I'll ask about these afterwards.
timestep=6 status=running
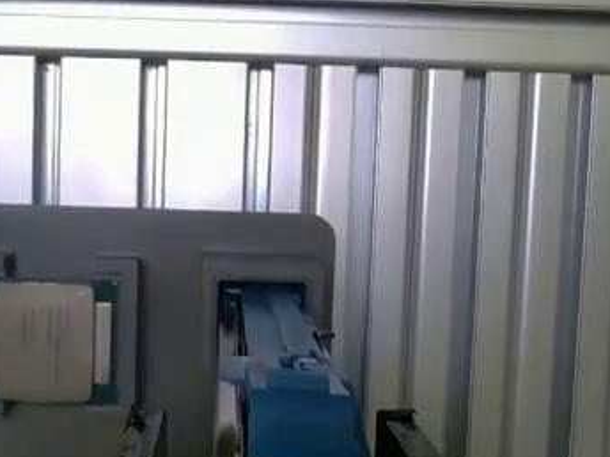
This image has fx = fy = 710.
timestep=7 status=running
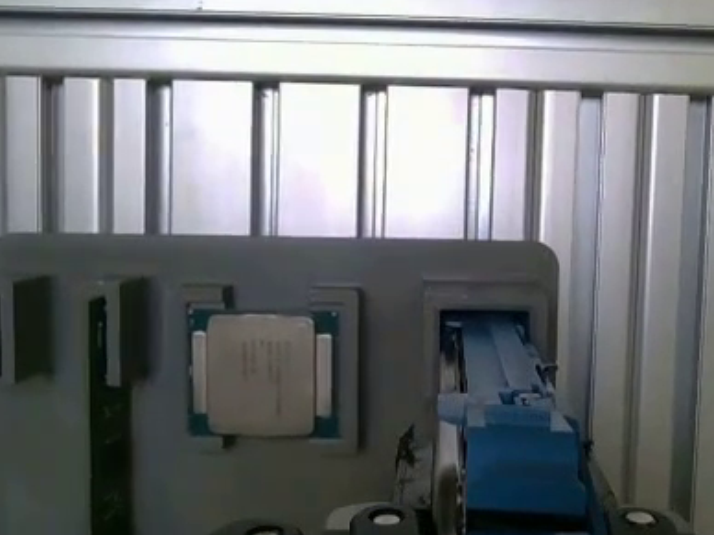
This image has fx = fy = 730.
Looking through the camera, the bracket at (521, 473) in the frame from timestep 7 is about 11.5 centimeters away.
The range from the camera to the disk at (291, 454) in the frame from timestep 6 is 11.1 centimeters.
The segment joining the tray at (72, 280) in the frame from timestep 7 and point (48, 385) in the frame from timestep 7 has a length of 4.0 centimeters.
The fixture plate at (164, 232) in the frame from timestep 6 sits 25.0 centimeters from the camera.
